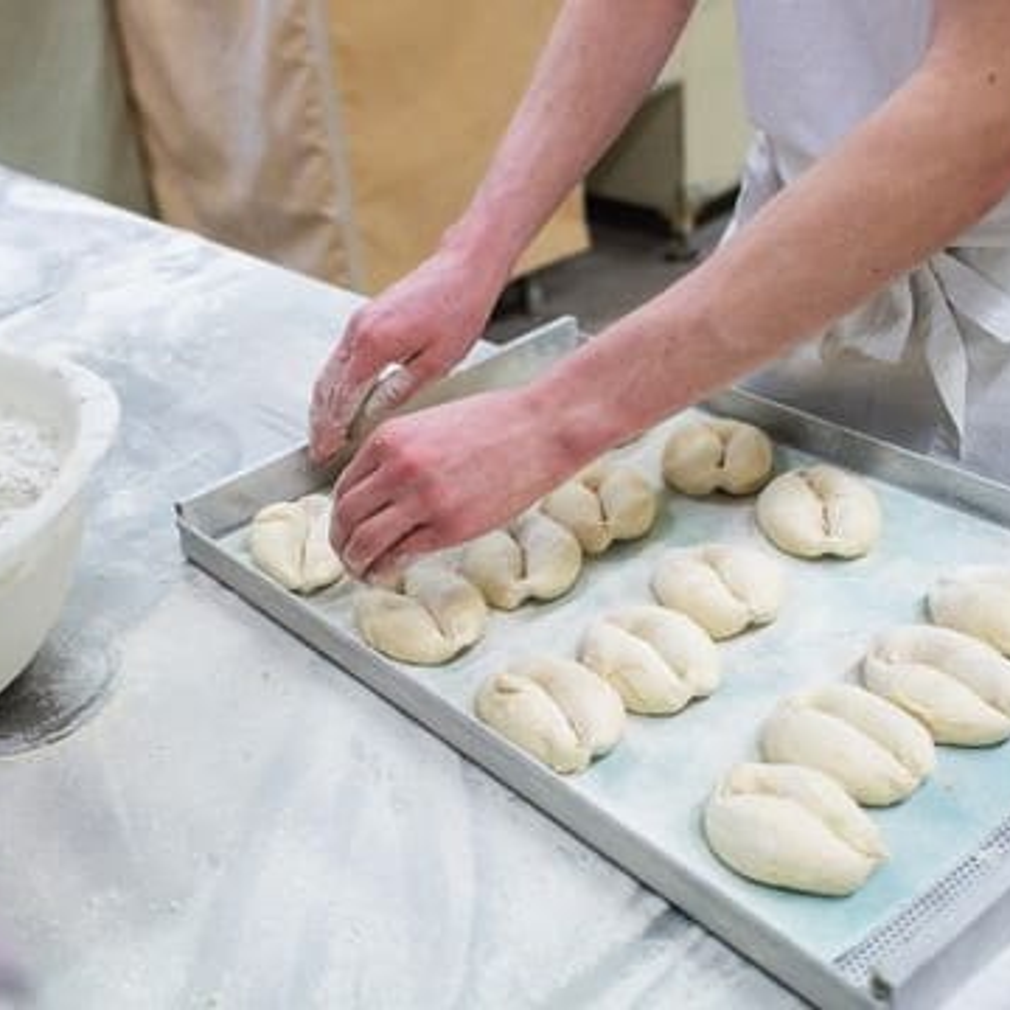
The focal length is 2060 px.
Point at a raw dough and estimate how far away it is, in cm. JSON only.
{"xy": [792, 829], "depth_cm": 112.1}
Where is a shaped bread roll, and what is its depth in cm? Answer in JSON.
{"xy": [949, 683], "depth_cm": 122.5}
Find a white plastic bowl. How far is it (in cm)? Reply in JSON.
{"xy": [1, 562], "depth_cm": 117.9}
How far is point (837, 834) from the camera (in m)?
1.138
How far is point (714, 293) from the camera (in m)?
1.292
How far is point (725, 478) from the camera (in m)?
1.471
